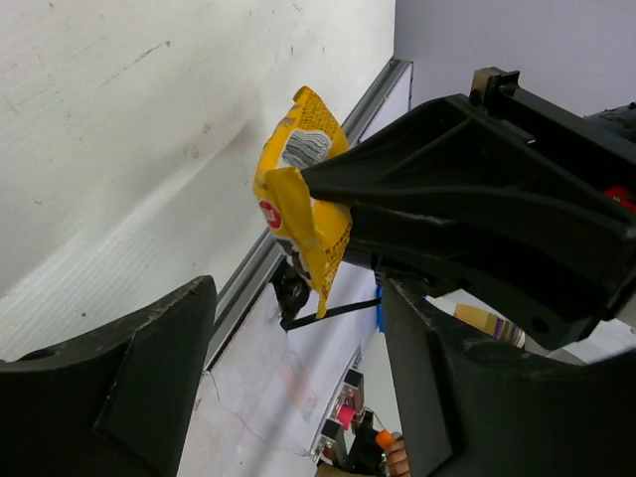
Prompt: Compare the depth of the point at [415, 229] and the point at [138, 330]. Which is farther?
1: the point at [415, 229]
2: the point at [138, 330]
Response: 1: the point at [415, 229]

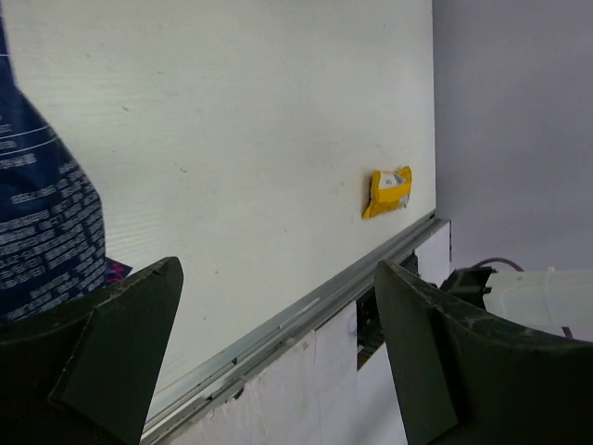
Prompt: Compare the depth of the point at [207, 35] and the point at [373, 188]. Which is farther?
1: the point at [373, 188]
2: the point at [207, 35]
Response: 1: the point at [373, 188]

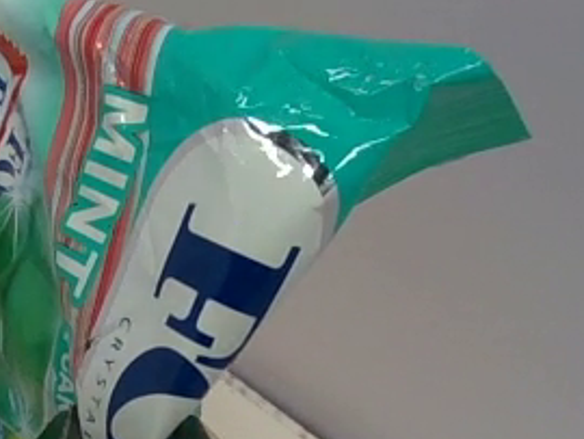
Prompt: Compare the depth of the point at [306, 213] and the point at [481, 234]. Which is farther?
1: the point at [306, 213]
2: the point at [481, 234]
Response: 2: the point at [481, 234]

